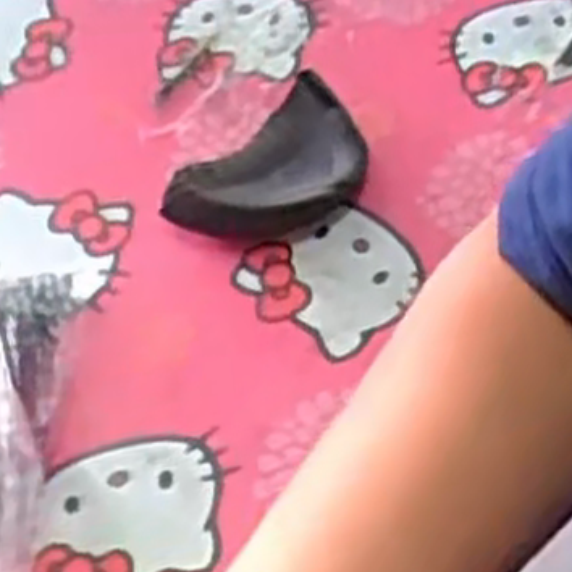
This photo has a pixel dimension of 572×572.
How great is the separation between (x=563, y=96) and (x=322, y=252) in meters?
0.153

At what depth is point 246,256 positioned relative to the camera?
61.4cm

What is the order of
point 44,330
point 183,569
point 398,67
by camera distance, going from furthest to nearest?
point 398,67 → point 44,330 → point 183,569

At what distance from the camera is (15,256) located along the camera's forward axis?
24.45 inches

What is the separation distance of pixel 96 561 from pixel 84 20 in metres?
0.311

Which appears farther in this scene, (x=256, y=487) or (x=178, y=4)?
(x=178, y=4)

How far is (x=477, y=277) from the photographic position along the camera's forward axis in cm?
39.8

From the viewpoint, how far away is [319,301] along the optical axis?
59.7cm

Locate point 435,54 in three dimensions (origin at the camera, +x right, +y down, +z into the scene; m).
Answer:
(0.080, -0.124, 0.675)

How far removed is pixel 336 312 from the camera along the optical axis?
594 millimetres

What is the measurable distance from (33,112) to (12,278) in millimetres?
117

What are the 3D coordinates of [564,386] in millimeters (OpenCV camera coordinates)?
(82, 30, 378)

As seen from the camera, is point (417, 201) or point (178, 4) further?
point (178, 4)

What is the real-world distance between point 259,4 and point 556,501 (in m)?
0.405

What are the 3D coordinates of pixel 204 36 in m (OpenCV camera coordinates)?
(-0.045, -0.137, 0.695)

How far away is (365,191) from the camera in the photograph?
62.1cm

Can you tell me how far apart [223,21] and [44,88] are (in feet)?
0.340

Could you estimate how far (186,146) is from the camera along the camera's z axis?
65.7cm

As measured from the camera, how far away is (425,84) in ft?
2.168

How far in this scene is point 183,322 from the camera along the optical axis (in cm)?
60.4

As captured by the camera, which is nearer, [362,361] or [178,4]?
[362,361]

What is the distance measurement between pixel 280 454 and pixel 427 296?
17.5 centimetres

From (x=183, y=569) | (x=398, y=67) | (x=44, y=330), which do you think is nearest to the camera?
(x=183, y=569)
